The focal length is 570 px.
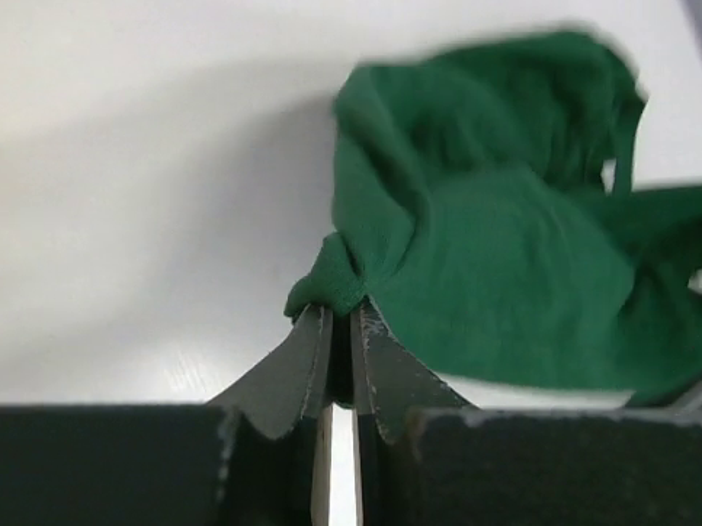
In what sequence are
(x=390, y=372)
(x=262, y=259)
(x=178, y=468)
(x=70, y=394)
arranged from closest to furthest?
(x=178, y=468) < (x=390, y=372) < (x=70, y=394) < (x=262, y=259)

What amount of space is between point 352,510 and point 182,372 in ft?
0.490

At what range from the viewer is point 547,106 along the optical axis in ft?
1.481

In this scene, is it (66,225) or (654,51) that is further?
(654,51)

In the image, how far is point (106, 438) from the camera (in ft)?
0.110

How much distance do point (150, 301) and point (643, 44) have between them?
1.806 feet

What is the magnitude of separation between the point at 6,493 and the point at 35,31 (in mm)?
387

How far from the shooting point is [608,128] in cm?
48.0

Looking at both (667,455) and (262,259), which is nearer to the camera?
(667,455)

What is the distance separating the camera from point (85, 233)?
34.1 cm

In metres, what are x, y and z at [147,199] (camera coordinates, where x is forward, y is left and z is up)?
(0.359, 0.129, 0.039)

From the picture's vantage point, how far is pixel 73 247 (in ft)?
1.106

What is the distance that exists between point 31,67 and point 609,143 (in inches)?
17.29

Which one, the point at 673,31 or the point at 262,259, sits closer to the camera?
the point at 262,259

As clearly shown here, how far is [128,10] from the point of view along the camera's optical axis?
1.198 ft

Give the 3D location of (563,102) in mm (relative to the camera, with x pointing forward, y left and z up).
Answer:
(465, -174, 131)

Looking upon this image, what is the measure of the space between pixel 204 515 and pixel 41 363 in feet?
1.101

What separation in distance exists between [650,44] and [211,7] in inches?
18.26

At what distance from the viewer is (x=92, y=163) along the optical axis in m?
0.347

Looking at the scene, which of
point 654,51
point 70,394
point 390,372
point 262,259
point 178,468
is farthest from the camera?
point 654,51

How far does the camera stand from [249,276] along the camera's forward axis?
1.249 ft

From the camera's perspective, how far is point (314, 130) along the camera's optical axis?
413mm

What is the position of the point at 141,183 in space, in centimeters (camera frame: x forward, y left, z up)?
(35.8, 13.3, 5.0)
